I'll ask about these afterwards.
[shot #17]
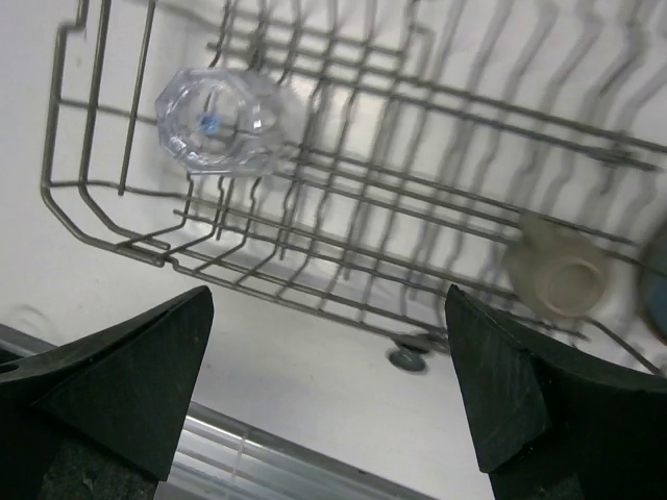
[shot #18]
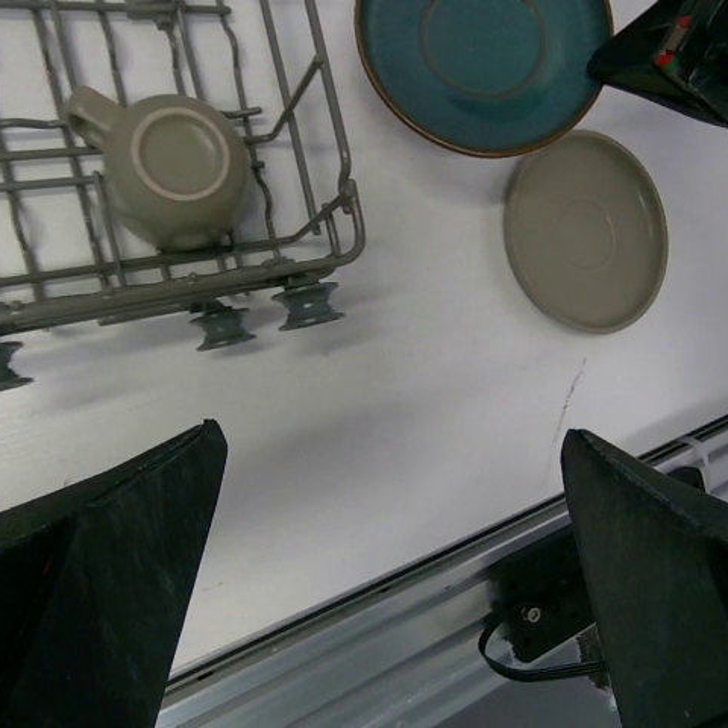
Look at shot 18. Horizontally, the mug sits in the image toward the left.
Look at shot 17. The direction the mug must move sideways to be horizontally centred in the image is left.
